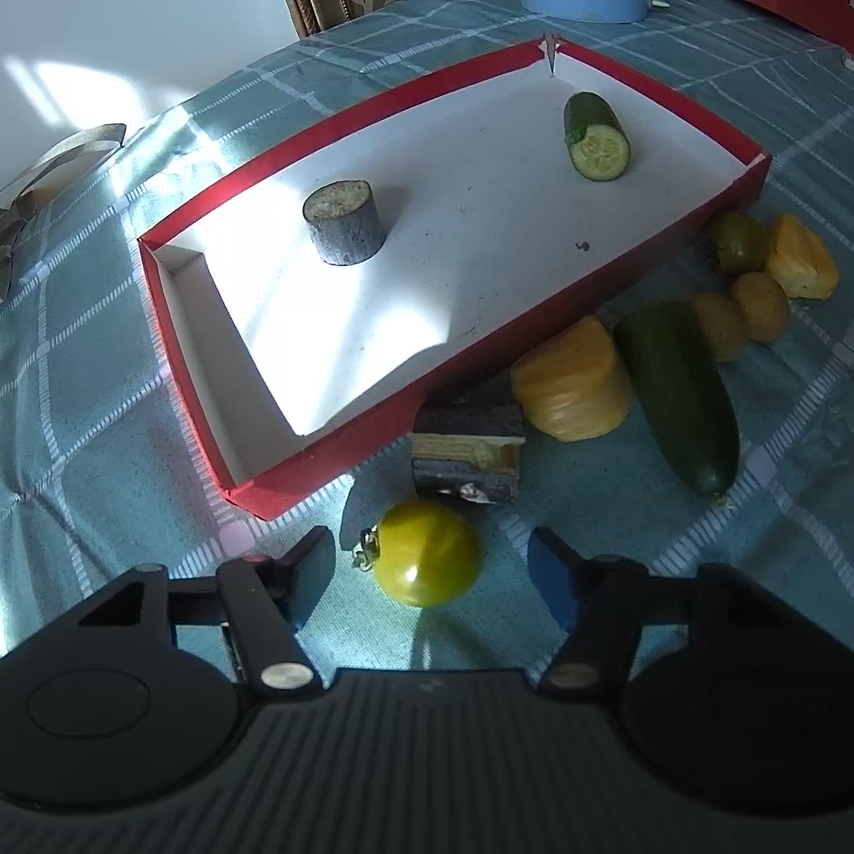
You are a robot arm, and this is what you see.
> From the camera's view, can you rule out the whole cucumber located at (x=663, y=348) being to the right of the yellow tomato located at (x=426, y=556)?
no
> If the whole cucumber drifted to the left in the image and the yellow tomato located at (x=426, y=556) didn't move, would the two get closer horizontally?
yes
